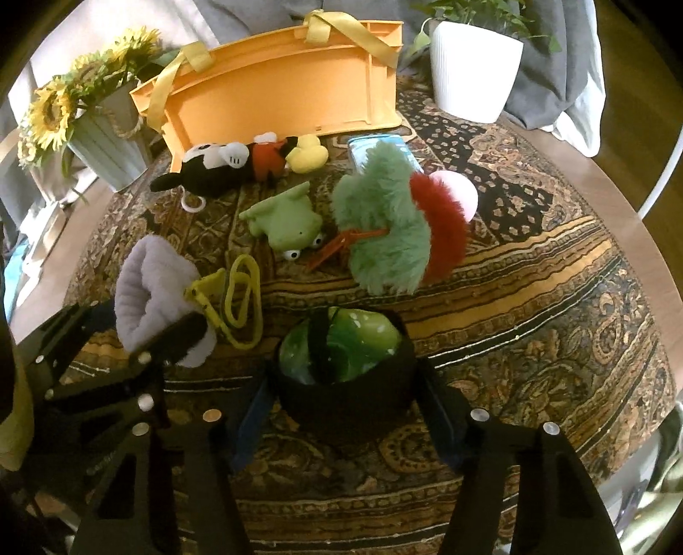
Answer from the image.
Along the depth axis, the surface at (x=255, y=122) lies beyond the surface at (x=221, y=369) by 3.5in.
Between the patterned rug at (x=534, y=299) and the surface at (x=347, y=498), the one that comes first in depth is the surface at (x=347, y=498).
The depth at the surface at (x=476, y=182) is 8.5in.
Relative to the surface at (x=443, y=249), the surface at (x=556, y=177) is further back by 3.4in.
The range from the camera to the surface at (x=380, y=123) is 9.9in.
